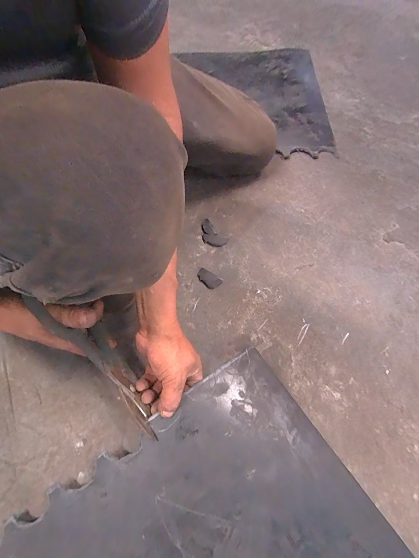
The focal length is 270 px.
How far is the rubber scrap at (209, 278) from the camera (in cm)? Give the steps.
Edges: (199, 270), (220, 285)
Real size ≈ 4.9 cm
Size in the image = sqrt((220 - 199)^2 + (285 - 270)^2) = 26 px
Distance from the camera = focal length * real size / size in the image = 270 * 4.9 / 26 = 50.9 cm
